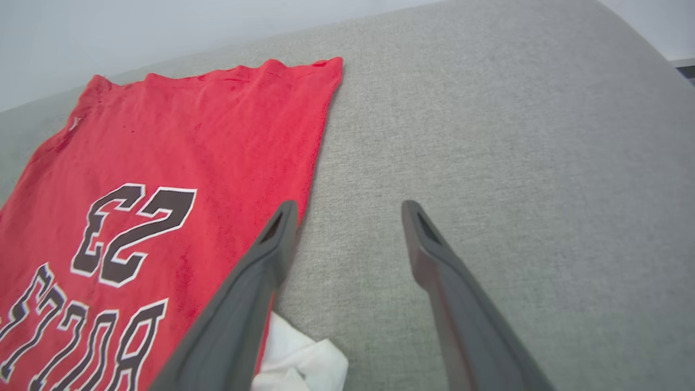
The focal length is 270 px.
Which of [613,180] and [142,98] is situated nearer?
[613,180]

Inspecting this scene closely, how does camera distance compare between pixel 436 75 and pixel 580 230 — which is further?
pixel 436 75

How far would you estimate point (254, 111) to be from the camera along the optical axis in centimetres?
25.0

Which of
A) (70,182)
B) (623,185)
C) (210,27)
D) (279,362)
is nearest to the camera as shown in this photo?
(279,362)

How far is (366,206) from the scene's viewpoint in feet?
0.609

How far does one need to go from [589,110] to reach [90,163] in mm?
456

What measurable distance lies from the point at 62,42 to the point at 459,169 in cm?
76.6

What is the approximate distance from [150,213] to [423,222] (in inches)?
8.76

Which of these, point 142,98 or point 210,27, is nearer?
point 142,98

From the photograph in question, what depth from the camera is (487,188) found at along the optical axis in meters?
0.179

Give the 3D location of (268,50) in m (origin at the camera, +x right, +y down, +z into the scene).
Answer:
(-0.093, -0.168, 0.314)

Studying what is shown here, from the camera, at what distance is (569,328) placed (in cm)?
13.6

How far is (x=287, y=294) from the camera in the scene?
0.166m

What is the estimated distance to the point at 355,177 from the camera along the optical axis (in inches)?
7.77

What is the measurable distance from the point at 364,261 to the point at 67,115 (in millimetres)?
441

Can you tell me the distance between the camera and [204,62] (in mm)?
333

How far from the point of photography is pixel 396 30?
29.0 cm

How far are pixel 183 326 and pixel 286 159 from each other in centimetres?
13.3

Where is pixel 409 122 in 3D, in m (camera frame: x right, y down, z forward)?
(0.051, -0.056, 0.215)

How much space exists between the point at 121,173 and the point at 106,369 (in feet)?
0.546

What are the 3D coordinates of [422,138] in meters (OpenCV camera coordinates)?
(0.058, -0.041, 0.206)

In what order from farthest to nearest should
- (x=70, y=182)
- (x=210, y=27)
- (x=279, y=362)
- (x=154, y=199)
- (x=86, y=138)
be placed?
(x=210, y=27) → (x=86, y=138) → (x=70, y=182) → (x=154, y=199) → (x=279, y=362)

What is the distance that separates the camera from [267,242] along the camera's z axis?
84 mm
